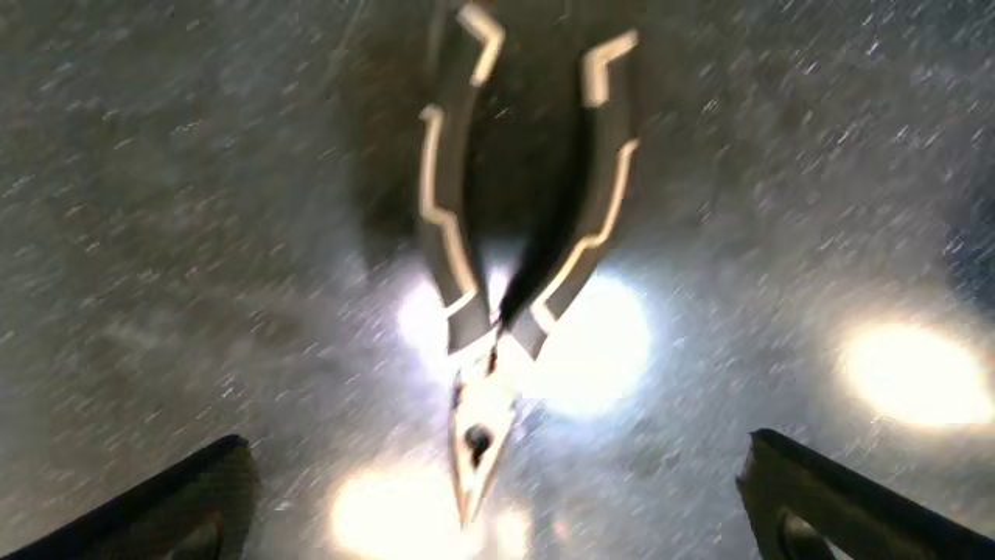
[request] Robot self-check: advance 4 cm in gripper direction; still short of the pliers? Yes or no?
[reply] yes
